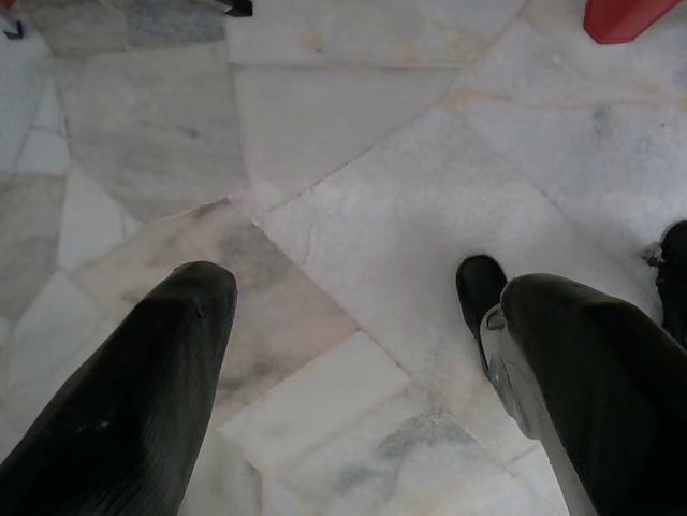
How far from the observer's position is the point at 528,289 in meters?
0.094

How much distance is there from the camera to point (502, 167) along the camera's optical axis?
24.09 inches

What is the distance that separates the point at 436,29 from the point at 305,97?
8.23 inches

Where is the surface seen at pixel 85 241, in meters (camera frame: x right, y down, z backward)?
(-0.452, -0.030, -0.744)

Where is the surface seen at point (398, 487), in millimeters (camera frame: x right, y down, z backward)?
(80, 357, -678)

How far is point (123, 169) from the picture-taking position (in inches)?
28.10

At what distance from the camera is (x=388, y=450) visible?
2.212 ft

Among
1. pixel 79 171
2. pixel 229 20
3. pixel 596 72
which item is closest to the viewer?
pixel 596 72

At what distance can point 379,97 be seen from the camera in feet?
2.068

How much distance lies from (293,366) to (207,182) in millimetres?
321

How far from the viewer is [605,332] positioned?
6.7cm

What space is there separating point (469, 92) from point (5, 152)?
0.790 metres

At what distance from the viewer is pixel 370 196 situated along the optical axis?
644 mm

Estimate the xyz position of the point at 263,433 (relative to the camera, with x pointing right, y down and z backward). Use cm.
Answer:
(-13.7, 28.6, -70.9)

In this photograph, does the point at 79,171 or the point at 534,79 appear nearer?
the point at 534,79

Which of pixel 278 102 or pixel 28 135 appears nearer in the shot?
pixel 278 102

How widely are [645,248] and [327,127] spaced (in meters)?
0.477

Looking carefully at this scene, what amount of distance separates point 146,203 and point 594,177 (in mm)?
680

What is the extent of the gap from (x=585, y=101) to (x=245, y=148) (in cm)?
49.1

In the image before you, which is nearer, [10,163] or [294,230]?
[294,230]

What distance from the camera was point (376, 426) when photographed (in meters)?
0.673

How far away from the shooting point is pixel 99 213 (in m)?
0.732

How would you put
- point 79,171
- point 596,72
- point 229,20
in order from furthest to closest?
point 79,171 → point 229,20 → point 596,72
